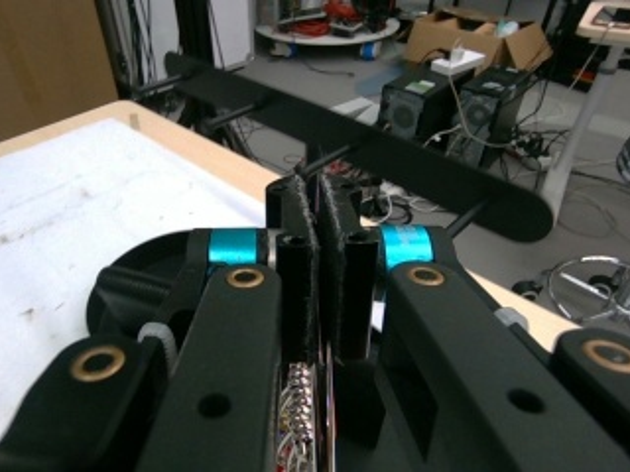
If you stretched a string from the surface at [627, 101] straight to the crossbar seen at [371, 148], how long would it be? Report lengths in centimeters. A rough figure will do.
Straight line: 164 centimetres.
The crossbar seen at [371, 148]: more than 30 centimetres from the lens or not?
no
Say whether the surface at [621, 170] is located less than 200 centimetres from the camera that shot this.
yes
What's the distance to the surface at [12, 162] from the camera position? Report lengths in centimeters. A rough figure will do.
Looks like 53 centimetres.
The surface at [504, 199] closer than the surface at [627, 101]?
yes
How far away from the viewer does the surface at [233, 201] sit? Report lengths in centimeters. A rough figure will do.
That's 48 centimetres.
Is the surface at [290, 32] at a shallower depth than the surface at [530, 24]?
no
